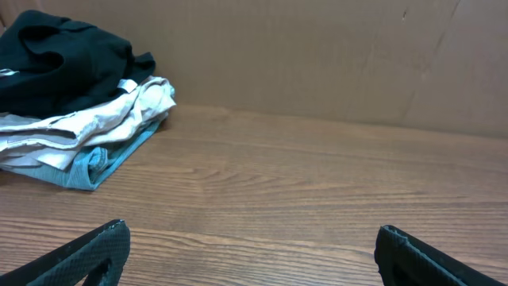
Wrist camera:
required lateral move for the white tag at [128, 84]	Left.
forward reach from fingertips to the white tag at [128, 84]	14 inches.
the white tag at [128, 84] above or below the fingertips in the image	Above.
